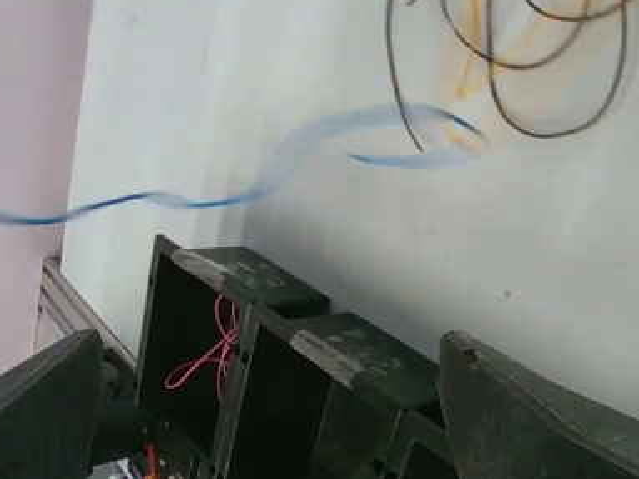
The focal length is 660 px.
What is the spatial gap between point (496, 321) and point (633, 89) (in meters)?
0.130

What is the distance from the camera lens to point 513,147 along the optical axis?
0.345 metres

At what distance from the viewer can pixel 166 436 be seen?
1.960 ft

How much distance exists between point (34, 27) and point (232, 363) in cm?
53.3

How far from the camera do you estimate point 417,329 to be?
39.2 cm

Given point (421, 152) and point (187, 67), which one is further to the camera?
point (187, 67)

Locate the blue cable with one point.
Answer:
(114, 204)

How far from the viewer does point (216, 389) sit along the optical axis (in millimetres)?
544

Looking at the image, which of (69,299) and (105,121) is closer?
(105,121)

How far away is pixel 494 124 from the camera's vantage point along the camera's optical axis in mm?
353

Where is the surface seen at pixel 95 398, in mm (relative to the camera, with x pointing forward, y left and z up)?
(137, 49, -34)

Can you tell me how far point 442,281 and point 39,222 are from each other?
2.035 ft

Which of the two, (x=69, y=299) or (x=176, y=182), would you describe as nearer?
(x=176, y=182)

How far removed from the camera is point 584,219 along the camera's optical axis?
1.045 ft

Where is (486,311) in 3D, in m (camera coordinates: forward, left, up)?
(0.358, -0.090, -0.039)

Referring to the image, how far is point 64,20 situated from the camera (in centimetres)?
74.5

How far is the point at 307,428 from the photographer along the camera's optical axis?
17.50 inches
